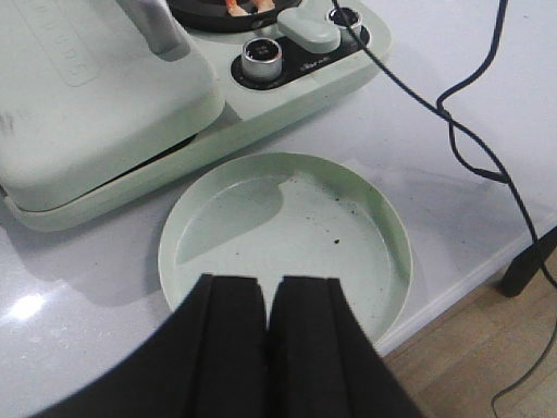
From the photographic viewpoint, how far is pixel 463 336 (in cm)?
125.7

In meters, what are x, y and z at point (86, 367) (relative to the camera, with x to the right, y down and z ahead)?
(-0.128, 0.106, 0.360)

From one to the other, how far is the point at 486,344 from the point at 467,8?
885 mm

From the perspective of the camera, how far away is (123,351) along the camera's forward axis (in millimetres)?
365

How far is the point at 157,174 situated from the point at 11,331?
0.146 metres

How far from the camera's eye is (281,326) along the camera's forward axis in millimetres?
97

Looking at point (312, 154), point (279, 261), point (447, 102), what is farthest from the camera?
point (447, 102)

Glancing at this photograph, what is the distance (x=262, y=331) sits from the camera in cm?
9.5

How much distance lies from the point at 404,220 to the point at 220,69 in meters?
0.196

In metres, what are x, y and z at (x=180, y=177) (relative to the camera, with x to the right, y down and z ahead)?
(-0.082, -0.026, 0.444)

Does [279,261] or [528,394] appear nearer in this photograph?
[279,261]

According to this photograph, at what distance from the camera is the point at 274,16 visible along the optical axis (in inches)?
18.42

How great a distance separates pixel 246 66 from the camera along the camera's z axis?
1.388 ft

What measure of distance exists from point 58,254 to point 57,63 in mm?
140

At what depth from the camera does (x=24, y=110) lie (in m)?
0.352

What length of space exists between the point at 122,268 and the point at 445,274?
0.245 metres

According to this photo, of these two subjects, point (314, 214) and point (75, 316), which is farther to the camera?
point (314, 214)

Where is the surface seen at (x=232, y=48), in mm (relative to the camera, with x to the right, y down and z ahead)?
(-40, -138, 455)

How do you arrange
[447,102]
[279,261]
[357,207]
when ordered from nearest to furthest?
1. [279,261]
2. [357,207]
3. [447,102]

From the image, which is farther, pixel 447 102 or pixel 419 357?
pixel 419 357

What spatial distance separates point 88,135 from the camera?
34.4 centimetres

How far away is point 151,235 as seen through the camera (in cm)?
41.6

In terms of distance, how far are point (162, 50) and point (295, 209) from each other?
15.9 centimetres
